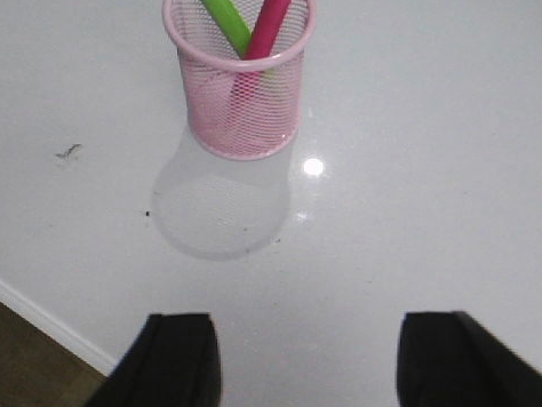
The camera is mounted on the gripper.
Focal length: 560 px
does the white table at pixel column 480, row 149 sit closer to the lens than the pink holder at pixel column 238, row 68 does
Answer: No
